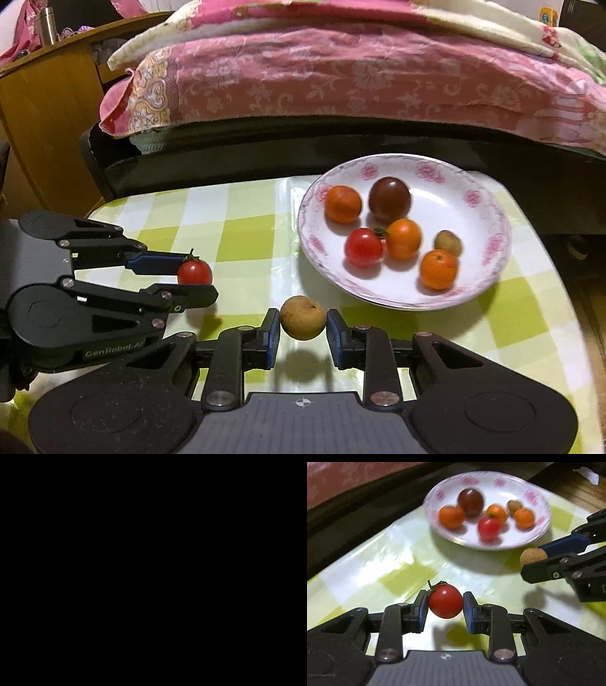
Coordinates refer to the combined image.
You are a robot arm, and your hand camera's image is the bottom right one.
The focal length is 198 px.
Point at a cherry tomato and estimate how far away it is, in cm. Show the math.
Position in the image: (445, 601)
Opposite edges: (444, 581), (445, 619)
Span in pixels = sqrt((445 - 444)^2 + (619 - 581)^2) = 38 px
True span: about 2.9 cm
Depth = focal length * true span / span in pixels = 198 * 2.9 / 38 = 15.1 cm
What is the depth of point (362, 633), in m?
0.076
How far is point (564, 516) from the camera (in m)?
0.283
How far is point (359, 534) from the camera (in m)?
0.266
